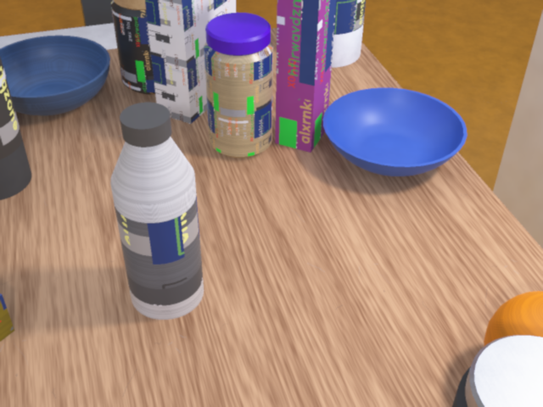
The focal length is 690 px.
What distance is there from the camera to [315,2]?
0.56m

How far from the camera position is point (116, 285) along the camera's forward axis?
1.711ft

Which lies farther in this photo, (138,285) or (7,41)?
(7,41)

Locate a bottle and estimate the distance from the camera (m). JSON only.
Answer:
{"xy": [157, 215], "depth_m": 0.433}

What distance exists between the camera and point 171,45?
64.2cm

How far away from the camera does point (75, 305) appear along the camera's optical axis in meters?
0.51

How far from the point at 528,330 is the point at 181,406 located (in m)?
0.22

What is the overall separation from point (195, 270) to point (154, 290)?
0.03 metres

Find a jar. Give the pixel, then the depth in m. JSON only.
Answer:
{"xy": [239, 84], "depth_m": 0.590}

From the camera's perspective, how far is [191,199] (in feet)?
1.47

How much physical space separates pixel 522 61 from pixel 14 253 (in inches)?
85.76

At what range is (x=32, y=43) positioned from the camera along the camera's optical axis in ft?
2.43

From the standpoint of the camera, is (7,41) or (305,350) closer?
(305,350)

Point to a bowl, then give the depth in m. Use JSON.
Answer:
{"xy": [394, 131], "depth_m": 0.677}

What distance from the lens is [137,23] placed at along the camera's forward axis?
67.5cm

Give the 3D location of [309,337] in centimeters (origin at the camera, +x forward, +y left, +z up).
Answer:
(48.5, -2.6, -9.4)

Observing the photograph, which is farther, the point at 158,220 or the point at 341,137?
the point at 341,137

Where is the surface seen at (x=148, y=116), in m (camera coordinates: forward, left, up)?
(0.416, 0.074, 0.052)

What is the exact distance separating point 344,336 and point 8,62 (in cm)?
47.5

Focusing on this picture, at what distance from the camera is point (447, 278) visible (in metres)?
0.53
